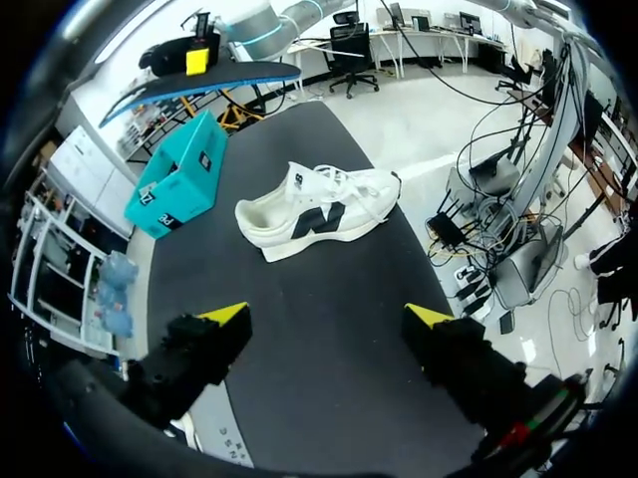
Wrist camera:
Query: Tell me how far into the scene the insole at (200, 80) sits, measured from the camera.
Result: 13.3 centimetres.
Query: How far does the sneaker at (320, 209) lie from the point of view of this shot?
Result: 32.2 centimetres.
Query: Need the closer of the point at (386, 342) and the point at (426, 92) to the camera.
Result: The point at (386, 342).
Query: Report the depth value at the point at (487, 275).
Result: 75.6 centimetres.
